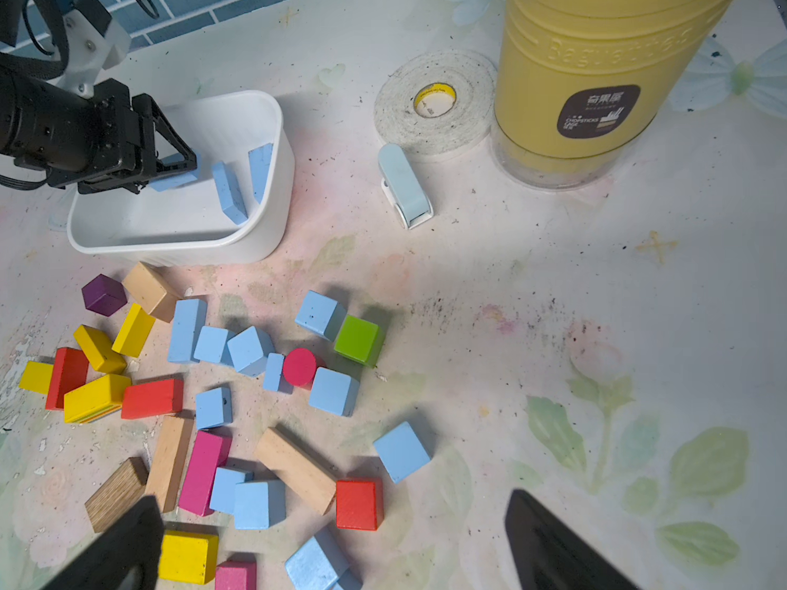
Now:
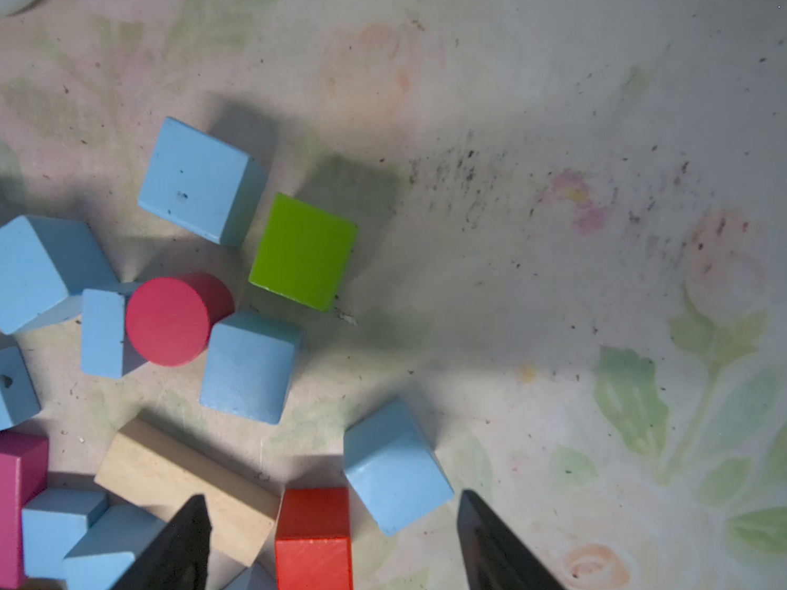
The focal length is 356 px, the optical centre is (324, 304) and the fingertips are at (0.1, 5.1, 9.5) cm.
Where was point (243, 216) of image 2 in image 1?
[334, 326]
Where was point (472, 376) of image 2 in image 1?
[451, 411]
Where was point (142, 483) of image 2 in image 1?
[274, 456]
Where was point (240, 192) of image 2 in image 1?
[333, 315]
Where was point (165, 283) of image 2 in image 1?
[301, 351]
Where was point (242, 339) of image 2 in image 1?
[331, 374]
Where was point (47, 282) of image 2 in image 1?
[256, 350]
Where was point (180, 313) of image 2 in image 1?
[305, 363]
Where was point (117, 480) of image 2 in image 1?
[262, 454]
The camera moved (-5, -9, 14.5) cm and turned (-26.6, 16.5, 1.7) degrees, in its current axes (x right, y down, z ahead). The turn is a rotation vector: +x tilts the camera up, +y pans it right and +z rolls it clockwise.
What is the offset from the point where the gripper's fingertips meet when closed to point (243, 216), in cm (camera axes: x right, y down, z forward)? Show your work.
Match in image 1: (334, 326)
Lens distortion: small, but non-square pixels can throw off triangulation
Estimated depth: about 13.5 cm
Right of the camera: about -3.1 cm
Down from the camera: about -3.1 cm
From the fingertips = (right, down, depth) - fingertips = (-3.1, -3.1, 13.5) - (0.1, 5.1, 9.5) = (-3.2, -8.2, 4.0) cm
If I closed now, would that point be between the fingertips? no
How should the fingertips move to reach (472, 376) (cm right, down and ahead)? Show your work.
Match in image 1: (451, 411)
Lens distortion: small
Corrected for the turn = (451, 411) rotated by (26.6, -16.5, -1.7) degrees = (341, 238)
Disparity in y = 238 - 376 = -138 px
Pixels from centre = 238 - 304 = -66 px
Depth = (focal length * move down - pixels from centre * move ahead) / disparity = (356 * (-9) - (-66) * 14.5) / (-138) = (-3204 - (-957)) / (-138) = -2247 / (-138) = 16.3 cm
Right of the camera: about 6.7 cm
Down from the camera: about 3.1 cm
From the fingertips = (right, down, depth) - fingertips = (6.7, 3.1, 16.3) - (0.1, 5.1, 9.5) = (6.6, -2.0, 6.8) cm
If I closed now, would that point be between the fingertips? no
